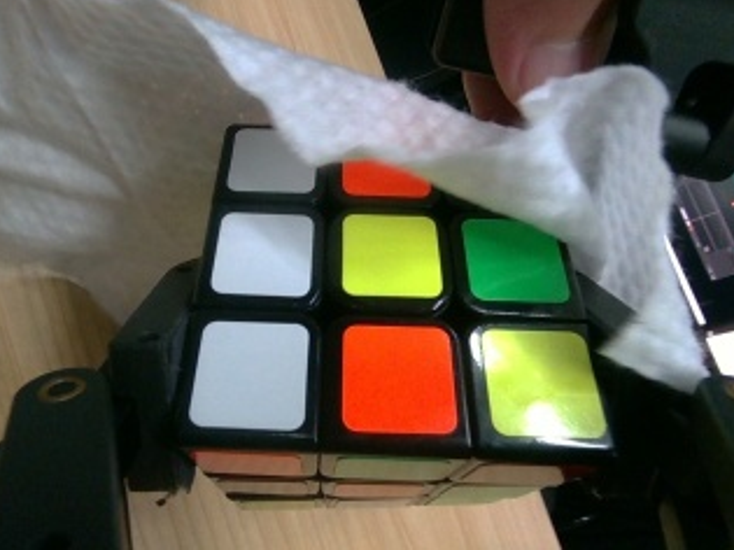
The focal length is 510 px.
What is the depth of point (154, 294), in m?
0.085
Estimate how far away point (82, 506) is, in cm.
4.9
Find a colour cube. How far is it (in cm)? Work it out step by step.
Location: (390, 381)
Edge pixels: (195, 307), (594, 378)
Size in the image = sqrt((594 - 195)**2 + (378 - 307)**2) = 405 px
Actual size ~ 6.1 cm
Distance = focal length * actual size / size in the image = 510 * 6.1 / 405 = 7.7 cm
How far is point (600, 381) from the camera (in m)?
0.074
